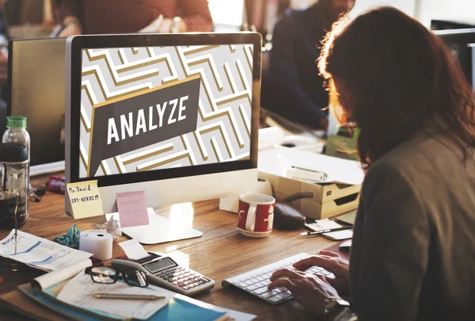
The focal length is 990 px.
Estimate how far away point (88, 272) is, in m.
2.010
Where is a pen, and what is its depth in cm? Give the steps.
Position in the image: (127, 296)
Edges: (91, 296), (164, 297)
Size in pixels = sqrt((164 - 91)^2 + (297 - 296)^2) = 73 px
Physical size: about 14.2 cm
Distance from the camera = focal length * physical size / size in pixels = 990 * 14.2 / 73 = 192.6 cm
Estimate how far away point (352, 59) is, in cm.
186.9
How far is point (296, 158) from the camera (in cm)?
285.5
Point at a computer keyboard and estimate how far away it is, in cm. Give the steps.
Position in the image: (263, 280)
Edges: (223, 286), (332, 273)
Size in pixels = sqrt((332 - 223)^2 + (286 - 273)^2) = 110 px
Physical size: about 23.3 cm
Distance from the camera = focal length * physical size / size in pixels = 990 * 23.3 / 110 = 209.7 cm
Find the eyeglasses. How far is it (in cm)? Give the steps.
Position in the image: (116, 275)
Edges: (84, 271), (146, 279)
Size in pixels = sqrt((146 - 84)^2 + (279 - 271)^2) = 63 px
Physical size: about 12.6 cm
Distance from the camera = focal length * physical size / size in pixels = 990 * 12.6 / 63 = 198.0 cm
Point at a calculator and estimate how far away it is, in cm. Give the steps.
Position in the image: (167, 273)
Edges: (112, 259), (212, 287)
Size in pixels = sqrt((212 - 112)^2 + (287 - 259)^2) = 104 px
Physical size: about 21.9 cm
Distance from the camera = focal length * physical size / size in pixels = 990 * 21.9 / 104 = 208.5 cm
